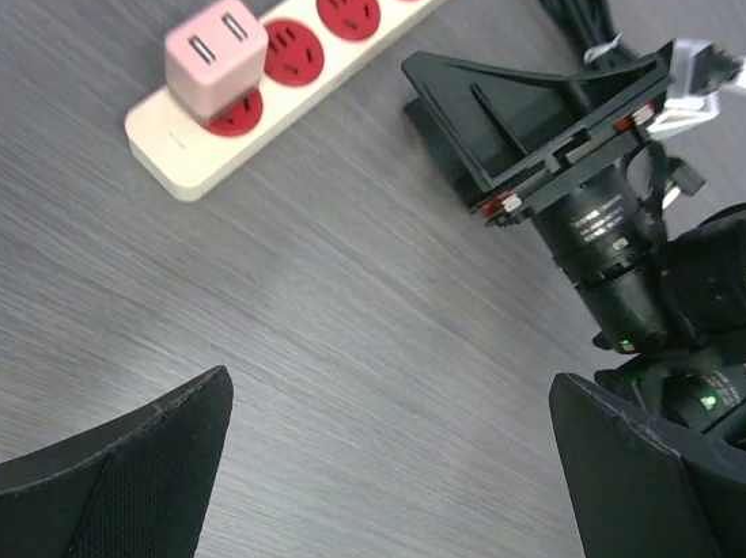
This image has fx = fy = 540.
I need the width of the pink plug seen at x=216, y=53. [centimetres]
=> About 5.3 centimeters
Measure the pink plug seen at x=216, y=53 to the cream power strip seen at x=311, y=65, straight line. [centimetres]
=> About 7.3 centimeters
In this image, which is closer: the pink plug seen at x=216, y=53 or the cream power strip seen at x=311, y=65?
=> The pink plug
